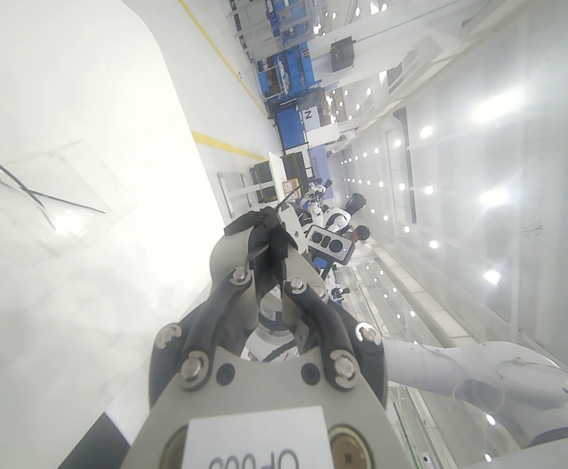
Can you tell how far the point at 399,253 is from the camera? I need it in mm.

The point at 399,253 sits about 6020 millimetres away.

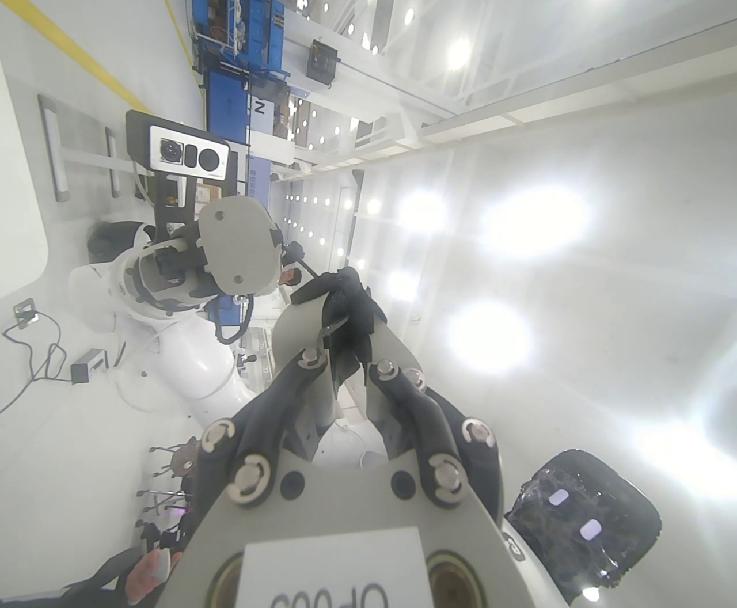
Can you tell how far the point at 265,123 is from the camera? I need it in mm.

The point at 265,123 sits about 5219 millimetres away.

